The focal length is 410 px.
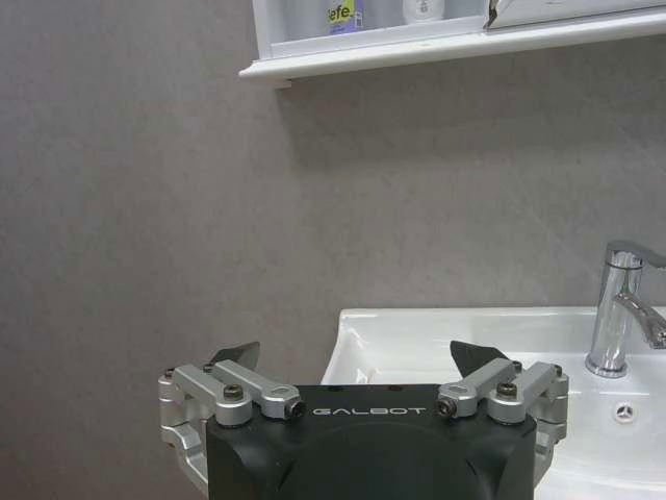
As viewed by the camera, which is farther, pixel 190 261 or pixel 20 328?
pixel 20 328

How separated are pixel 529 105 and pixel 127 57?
61.4 centimetres

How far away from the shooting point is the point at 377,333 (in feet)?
2.177

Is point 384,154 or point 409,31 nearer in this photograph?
point 409,31

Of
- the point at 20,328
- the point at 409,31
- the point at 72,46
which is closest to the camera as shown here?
the point at 409,31

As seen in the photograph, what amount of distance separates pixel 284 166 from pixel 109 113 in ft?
1.024

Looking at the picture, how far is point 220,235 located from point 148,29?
1.109ft

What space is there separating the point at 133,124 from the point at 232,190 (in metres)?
0.198

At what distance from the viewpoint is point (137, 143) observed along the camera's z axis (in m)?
0.680

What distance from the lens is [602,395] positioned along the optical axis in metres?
0.542

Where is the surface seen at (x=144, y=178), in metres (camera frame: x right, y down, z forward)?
(-0.330, -0.132, 0.697)

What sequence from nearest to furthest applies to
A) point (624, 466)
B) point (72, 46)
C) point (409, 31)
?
point (409, 31) < point (624, 466) < point (72, 46)

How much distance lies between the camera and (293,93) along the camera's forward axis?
0.611 m

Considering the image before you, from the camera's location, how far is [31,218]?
2.489 ft

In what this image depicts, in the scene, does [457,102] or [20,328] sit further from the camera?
[20,328]

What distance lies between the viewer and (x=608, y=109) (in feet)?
1.778

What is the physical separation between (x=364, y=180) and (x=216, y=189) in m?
0.249

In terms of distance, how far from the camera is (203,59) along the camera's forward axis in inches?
24.45

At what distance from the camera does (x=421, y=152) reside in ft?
1.978

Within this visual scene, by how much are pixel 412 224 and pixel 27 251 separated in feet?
2.418

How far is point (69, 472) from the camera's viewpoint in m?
0.964

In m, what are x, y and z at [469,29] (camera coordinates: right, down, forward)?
(0.152, -0.255, 0.456)

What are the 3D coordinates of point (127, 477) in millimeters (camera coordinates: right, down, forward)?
(-484, 519, 935)
